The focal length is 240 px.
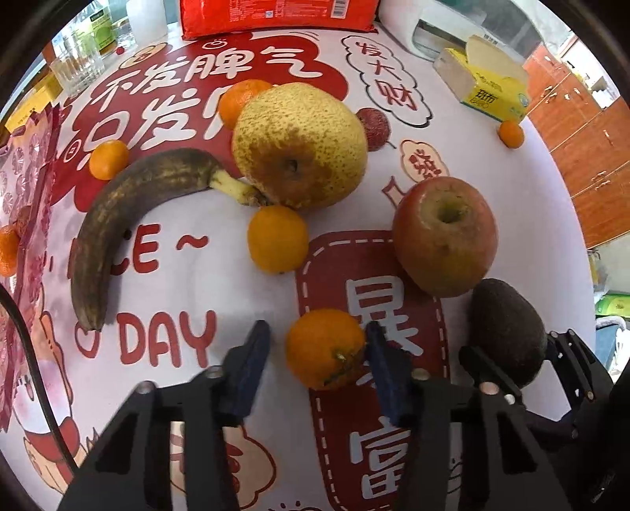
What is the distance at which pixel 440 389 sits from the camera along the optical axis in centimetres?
6.6

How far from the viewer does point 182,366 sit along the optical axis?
115mm

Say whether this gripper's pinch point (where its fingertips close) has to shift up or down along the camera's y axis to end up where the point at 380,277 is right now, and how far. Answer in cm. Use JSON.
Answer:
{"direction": "up", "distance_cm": 2.8}

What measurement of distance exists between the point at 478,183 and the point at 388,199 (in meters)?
0.12

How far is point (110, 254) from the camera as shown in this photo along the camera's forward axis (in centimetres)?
11.0

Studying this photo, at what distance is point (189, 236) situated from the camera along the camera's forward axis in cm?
13.3

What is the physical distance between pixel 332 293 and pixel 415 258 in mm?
51

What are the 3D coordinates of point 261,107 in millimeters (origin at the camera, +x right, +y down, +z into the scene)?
(-23, -70, 88)

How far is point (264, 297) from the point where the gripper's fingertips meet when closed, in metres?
0.03

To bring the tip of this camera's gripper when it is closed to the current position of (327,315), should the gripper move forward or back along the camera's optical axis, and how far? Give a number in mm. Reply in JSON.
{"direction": "back", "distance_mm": 21}

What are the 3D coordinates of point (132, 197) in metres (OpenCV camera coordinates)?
(-0.106, -0.040, 0.109)

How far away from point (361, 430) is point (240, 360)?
0.09 metres

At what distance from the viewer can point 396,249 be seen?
13.0 cm

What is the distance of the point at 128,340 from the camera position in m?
0.11

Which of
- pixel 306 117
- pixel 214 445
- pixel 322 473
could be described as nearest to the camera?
pixel 214 445

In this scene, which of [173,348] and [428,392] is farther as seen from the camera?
[173,348]

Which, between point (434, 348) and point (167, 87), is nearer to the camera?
point (434, 348)

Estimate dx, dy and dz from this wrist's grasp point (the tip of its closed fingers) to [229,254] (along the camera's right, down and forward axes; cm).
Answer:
(-4.8, -4.2, 0.4)

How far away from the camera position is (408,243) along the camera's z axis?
0.382 feet

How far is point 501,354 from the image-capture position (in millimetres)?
106

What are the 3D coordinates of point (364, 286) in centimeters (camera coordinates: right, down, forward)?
(3.1, 1.2, 14.3)

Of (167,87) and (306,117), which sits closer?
(306,117)

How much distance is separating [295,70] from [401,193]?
0.17 metres

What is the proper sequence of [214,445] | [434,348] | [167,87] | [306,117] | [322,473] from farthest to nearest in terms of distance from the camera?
[167,87] → [434,348] → [322,473] → [306,117] → [214,445]

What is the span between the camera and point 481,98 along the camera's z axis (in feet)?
0.67

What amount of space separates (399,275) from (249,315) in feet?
0.31

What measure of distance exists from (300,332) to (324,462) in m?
0.09
